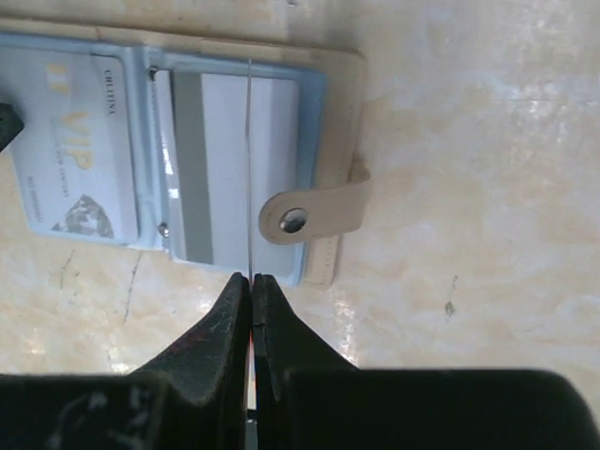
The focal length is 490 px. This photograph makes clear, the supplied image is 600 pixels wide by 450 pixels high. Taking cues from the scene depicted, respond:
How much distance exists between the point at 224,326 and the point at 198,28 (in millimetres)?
122

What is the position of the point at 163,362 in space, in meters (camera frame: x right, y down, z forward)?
(-0.023, 0.023, 0.080)

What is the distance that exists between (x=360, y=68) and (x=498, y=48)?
4.4cm

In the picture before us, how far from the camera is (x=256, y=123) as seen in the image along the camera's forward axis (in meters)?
0.18

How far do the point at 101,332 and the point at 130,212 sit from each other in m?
0.10

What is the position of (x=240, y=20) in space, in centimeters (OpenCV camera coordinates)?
(-2.2, -7.3, 17.0)

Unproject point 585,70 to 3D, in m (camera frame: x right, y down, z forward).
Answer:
(0.091, -0.049, 0.158)

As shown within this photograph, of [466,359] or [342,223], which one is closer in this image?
[342,223]

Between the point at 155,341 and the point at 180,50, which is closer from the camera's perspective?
the point at 180,50

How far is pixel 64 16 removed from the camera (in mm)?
181

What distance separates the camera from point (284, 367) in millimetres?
79

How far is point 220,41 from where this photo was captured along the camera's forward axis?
174mm

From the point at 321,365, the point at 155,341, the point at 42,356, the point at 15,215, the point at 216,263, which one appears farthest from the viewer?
the point at 42,356

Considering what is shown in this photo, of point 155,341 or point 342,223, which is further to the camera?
point 155,341

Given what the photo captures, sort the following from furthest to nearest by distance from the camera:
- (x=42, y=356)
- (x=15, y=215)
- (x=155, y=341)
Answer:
(x=42, y=356)
(x=155, y=341)
(x=15, y=215)

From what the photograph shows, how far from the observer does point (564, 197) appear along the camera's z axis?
18.2 centimetres

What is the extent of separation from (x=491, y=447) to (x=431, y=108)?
15.6 cm

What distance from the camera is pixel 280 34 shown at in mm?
170

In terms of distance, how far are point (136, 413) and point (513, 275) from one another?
197 millimetres

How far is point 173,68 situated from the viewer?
17.4 cm

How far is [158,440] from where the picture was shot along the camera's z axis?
3.5cm

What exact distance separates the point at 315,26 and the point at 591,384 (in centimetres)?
19.6

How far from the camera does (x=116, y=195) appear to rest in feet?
0.69
